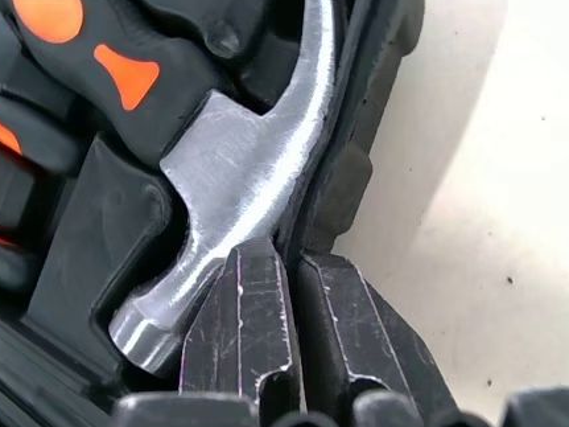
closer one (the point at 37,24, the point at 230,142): The point at 230,142
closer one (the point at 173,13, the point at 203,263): The point at 203,263
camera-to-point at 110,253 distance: 12.1 cm
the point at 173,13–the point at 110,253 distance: 5.8 cm
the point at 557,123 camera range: 11.7 cm
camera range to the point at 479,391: 11.1 cm
